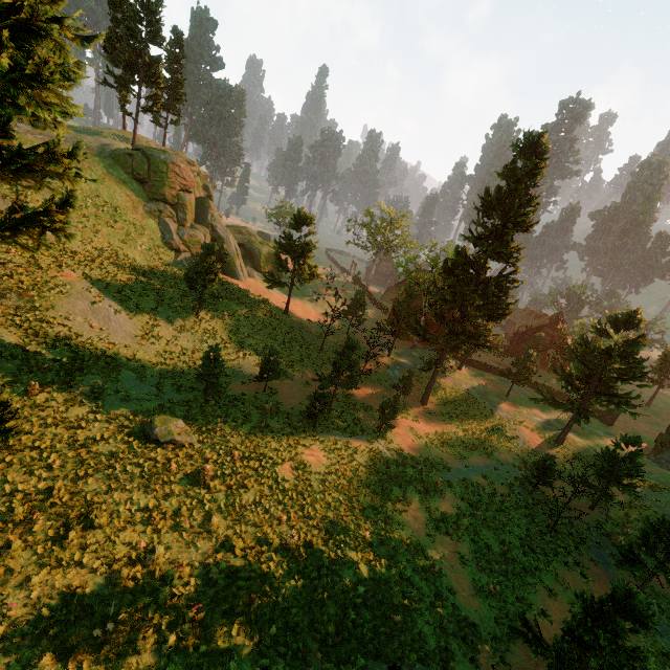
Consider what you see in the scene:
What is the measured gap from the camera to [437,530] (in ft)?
60.3

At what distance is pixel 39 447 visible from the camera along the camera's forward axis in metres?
12.4

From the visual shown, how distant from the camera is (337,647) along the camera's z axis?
33.7 ft

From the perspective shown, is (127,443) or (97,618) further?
(127,443)

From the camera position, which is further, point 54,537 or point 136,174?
point 136,174

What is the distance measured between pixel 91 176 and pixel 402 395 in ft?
121

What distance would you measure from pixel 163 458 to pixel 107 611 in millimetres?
6387

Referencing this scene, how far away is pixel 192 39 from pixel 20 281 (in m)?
89.1

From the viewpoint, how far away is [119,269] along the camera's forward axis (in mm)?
26516

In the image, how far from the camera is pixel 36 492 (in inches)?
424

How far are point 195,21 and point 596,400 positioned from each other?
4170 inches

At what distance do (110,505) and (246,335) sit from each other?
19.7m

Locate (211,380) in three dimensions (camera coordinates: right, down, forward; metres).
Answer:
(-8.76, 3.24, 23.84)

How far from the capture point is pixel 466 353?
40.3 meters

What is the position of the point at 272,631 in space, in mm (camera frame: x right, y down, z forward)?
(-1749, 8333, 9406)

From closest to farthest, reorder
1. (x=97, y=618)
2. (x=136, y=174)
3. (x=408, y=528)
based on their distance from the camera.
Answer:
(x=97, y=618) < (x=408, y=528) < (x=136, y=174)

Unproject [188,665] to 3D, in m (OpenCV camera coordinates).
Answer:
(-3.54, 8.01, 8.12)

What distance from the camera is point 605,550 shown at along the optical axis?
805 inches

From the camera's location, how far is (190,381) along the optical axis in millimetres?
22219

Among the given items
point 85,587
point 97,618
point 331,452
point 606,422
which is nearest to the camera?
point 97,618

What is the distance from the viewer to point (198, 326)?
88.7ft

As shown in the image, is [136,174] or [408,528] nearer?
[408,528]

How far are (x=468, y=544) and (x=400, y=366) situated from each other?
22017 millimetres
